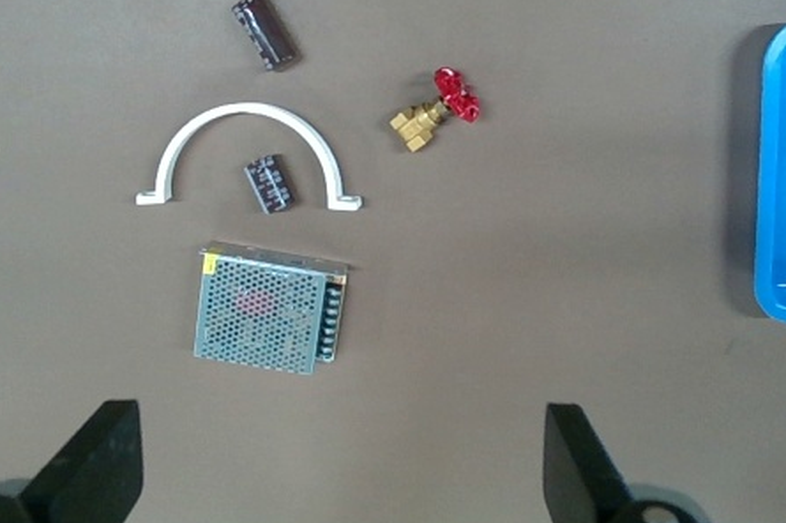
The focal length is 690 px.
Check the distance from my fingertips to the white curved bracket at (334, 188). Answer in inches.
17.6
